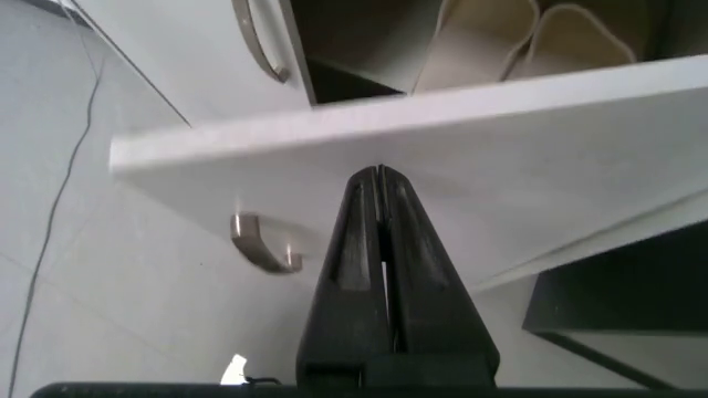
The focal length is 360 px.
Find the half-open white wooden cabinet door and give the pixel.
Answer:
(465, 132)

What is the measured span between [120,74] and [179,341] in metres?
0.92

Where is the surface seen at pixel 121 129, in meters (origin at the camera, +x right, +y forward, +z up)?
(-0.750, 1.172, 0.221)

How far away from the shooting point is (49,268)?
105.5 centimetres

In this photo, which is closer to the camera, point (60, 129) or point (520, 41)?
point (520, 41)

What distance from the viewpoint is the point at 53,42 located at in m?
1.34

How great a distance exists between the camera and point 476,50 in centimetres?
37.4

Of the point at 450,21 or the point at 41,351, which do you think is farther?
the point at 41,351

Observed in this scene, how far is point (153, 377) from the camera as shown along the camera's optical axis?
36.28 inches

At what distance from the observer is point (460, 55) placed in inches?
14.76

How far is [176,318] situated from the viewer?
971 mm

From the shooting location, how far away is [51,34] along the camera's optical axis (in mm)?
1357

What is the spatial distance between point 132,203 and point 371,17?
3.199 feet

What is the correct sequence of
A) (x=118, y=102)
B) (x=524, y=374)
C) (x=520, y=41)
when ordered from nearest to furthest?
(x=520, y=41), (x=524, y=374), (x=118, y=102)

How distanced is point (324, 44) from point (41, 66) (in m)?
1.45

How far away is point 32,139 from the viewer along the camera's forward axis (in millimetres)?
1216

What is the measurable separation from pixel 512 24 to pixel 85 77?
1.45 metres

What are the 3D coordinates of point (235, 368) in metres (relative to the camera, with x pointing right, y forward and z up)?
(-0.296, 0.918, -0.438)
